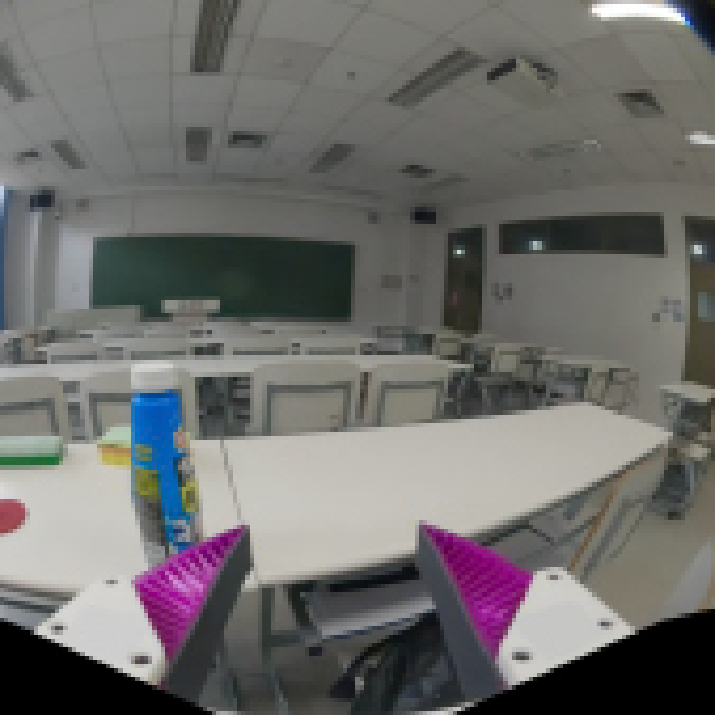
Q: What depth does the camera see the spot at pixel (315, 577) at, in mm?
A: It's 340 mm away.
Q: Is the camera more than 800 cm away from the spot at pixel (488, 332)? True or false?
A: False
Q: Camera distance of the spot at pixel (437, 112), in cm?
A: Somewhere near 310.5 cm.
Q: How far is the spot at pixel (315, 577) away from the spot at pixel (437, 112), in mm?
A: approx 4012 mm
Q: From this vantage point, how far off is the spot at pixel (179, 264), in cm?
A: Looks like 582.3 cm.
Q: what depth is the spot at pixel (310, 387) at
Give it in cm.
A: About 146.1 cm.
